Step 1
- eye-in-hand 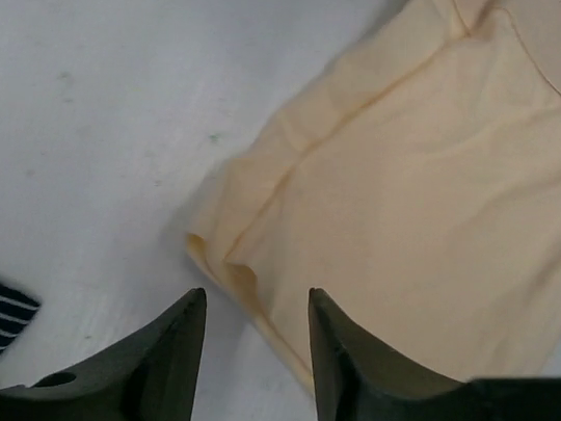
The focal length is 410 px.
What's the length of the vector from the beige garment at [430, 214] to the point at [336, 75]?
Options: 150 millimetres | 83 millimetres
83 millimetres
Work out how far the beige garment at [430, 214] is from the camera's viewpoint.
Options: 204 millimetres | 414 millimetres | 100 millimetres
204 millimetres
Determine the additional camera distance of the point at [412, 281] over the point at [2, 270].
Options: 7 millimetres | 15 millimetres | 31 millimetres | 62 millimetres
31 millimetres
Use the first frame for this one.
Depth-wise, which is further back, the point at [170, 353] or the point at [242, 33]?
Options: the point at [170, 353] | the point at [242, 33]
the point at [242, 33]
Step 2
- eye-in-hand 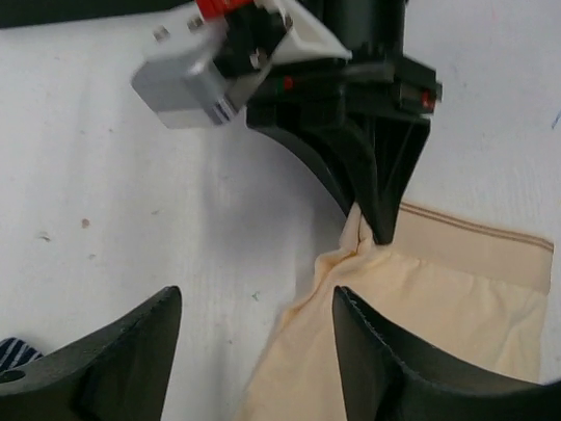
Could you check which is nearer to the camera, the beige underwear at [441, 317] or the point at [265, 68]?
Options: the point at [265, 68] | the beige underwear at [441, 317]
the point at [265, 68]
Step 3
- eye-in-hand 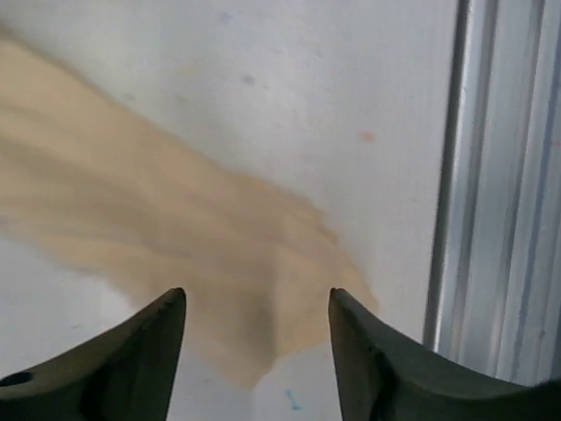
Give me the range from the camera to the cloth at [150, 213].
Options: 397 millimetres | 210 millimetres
210 millimetres
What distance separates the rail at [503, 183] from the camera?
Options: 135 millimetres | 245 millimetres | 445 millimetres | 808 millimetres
245 millimetres
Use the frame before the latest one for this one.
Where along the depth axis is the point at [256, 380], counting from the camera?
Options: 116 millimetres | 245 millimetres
245 millimetres
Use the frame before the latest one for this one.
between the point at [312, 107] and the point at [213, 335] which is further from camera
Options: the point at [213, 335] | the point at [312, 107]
the point at [213, 335]
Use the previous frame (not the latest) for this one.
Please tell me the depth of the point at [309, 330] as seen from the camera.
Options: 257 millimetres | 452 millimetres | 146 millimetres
257 millimetres
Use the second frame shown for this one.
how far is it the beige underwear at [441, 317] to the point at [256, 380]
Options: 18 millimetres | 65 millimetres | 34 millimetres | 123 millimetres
123 millimetres
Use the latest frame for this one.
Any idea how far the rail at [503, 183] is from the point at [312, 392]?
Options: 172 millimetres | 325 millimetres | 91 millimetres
172 millimetres
